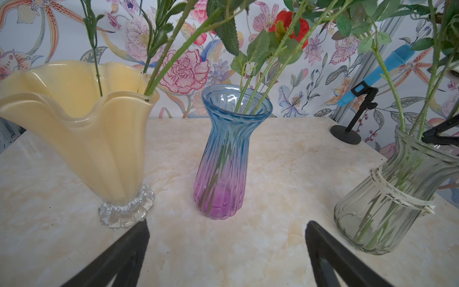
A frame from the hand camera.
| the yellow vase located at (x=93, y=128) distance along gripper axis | 8 centimetres |
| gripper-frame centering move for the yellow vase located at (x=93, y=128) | left: 13 centimetres; up: 3 centimetres |
